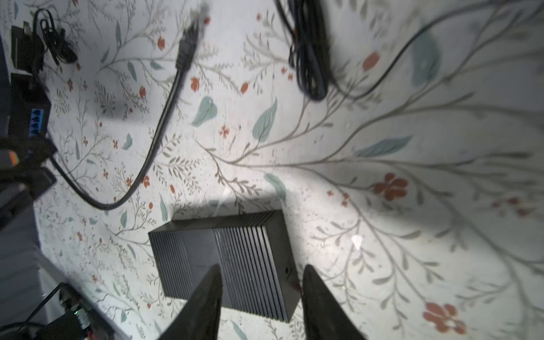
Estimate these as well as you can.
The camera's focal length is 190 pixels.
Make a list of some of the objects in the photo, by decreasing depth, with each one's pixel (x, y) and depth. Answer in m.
coiled black cable: [60, 50]; 0.254 m
coiled black cable: [187, 44]; 0.163 m
black ribbed metal box: [253, 252]; 0.134 m
coiled black cable: [309, 55]; 0.111 m

